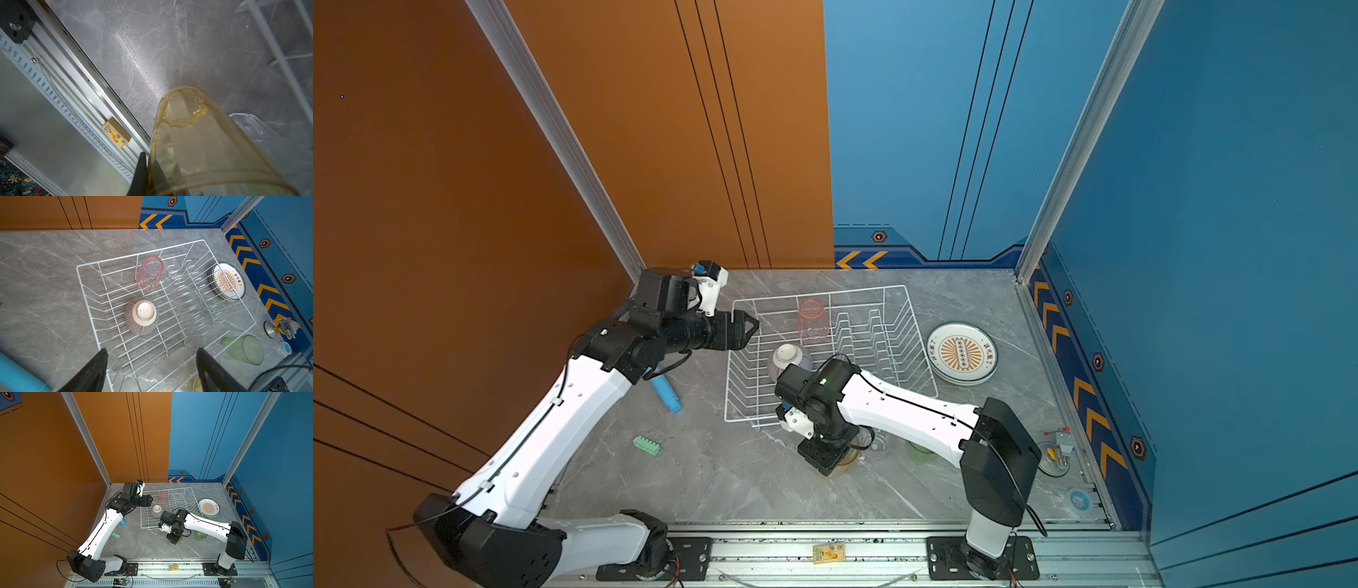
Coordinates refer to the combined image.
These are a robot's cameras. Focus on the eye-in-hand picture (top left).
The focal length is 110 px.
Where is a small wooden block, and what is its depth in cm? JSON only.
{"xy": [115, 134], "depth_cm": 22.4}
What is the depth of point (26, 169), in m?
0.408
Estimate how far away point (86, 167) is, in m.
0.318
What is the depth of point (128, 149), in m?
0.257
